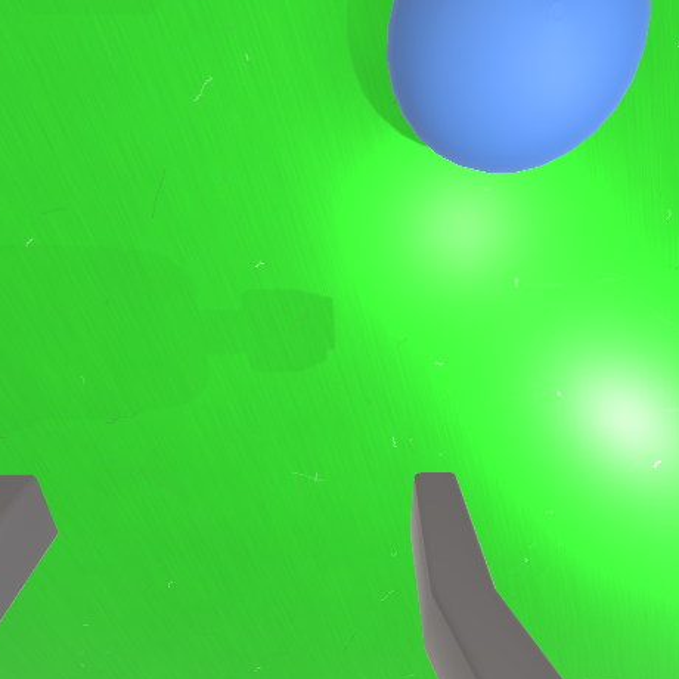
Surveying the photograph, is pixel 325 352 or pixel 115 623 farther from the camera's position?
pixel 115 623

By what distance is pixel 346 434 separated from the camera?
8.56 inches

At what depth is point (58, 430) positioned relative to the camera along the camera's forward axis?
0.219 meters

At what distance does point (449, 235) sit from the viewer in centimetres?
18.5

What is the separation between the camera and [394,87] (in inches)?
5.32

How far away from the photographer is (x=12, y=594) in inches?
4.00

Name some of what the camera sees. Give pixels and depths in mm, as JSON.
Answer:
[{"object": "ball", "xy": [517, 40], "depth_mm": 105}]

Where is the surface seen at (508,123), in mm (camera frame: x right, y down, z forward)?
(41, -52, 118)

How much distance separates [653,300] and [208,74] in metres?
0.185

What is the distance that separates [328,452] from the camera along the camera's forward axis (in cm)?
22.1

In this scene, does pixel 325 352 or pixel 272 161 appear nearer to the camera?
pixel 272 161

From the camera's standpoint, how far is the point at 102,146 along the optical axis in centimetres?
17.8

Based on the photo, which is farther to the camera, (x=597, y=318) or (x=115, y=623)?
(x=115, y=623)

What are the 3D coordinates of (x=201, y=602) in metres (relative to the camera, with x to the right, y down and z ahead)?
(-0.069, 0.132, 0.254)

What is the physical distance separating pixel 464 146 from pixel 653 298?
0.117 metres

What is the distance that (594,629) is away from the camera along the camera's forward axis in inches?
10.14

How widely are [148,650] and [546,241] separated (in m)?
0.280

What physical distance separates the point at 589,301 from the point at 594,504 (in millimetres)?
101
